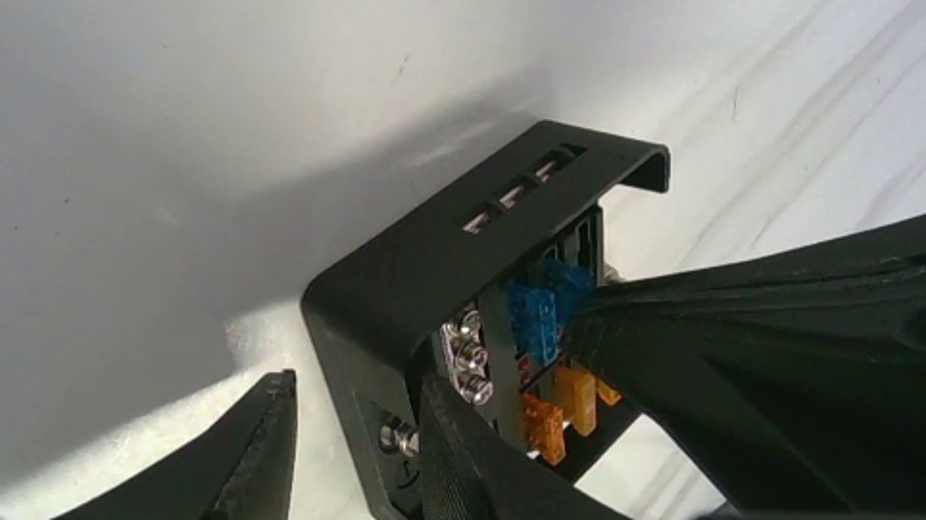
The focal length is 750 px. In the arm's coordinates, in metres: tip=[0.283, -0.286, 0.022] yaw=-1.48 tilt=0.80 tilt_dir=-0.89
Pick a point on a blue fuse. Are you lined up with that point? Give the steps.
Blue fuse: pixel (533, 304)
Going straight down, the gripper lands at: (276, 347)
Gap right in the picture ~ 0.048 m
Gap up in the picture ~ 0.007 m
Picture right, in the arm's axes = (cos(yaw), sin(yaw)) = (cos(-1.48), sin(-1.48)) = (0.091, -0.996)
Picture up, in the arm's axes = (-sin(yaw), cos(yaw)) = (0.996, 0.091)
Move = gap right * picture right + gap up * picture up = 0.048 * (0.091, -0.996) + 0.007 * (0.996, 0.091) = (0.011, -0.047) m
Goal = tip + move = (0.283, -0.286) + (0.011, -0.047) = (0.294, -0.333) m
Length of the move = sqrt(0.011**2 + (-0.047)**2) = 0.048 m
Lined up (within 0.02 m)? 0.048 >= 0.02, so no
